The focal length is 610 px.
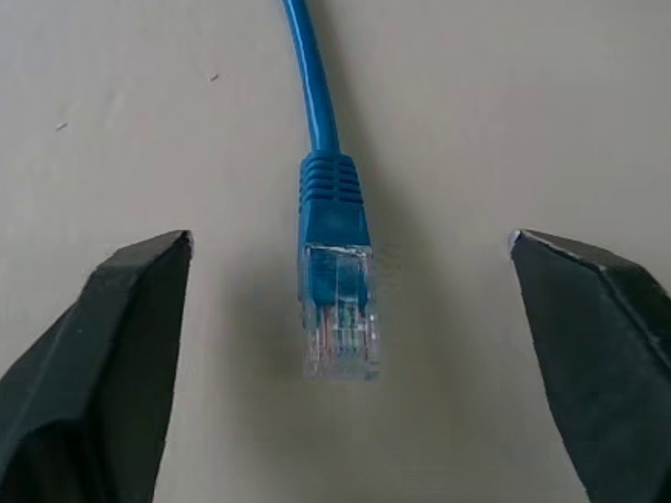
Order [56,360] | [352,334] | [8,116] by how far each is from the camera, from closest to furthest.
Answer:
1. [56,360]
2. [352,334]
3. [8,116]

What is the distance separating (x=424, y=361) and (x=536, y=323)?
20mm

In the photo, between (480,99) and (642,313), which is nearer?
(642,313)

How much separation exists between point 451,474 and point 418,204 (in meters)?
0.048

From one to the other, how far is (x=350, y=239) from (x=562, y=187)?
4.6 centimetres

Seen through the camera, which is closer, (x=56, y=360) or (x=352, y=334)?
(x=56, y=360)

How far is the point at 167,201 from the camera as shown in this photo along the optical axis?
11.7cm

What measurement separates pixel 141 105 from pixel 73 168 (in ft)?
0.063

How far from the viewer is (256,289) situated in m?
0.110

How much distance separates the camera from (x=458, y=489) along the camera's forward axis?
95 millimetres

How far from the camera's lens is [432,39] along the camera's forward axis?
134mm

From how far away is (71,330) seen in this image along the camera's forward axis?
0.068m

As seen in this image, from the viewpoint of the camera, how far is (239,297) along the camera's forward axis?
0.109 m

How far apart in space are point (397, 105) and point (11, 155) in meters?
0.080

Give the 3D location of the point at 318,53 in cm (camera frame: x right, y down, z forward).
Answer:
(-0.4, -4.1, 12.5)

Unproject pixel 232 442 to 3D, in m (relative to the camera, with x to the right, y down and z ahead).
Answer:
(-0.016, 0.030, 0.097)

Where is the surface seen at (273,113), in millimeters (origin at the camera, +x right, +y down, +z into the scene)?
(-13, -29, 125)

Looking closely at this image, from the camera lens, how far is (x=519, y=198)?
119 mm

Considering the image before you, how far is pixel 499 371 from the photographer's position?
0.105 meters

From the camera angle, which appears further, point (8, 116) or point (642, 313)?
point (8, 116)

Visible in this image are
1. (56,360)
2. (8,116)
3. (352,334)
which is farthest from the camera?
(8,116)

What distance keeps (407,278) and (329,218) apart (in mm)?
19

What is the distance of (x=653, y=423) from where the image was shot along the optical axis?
2.71 inches
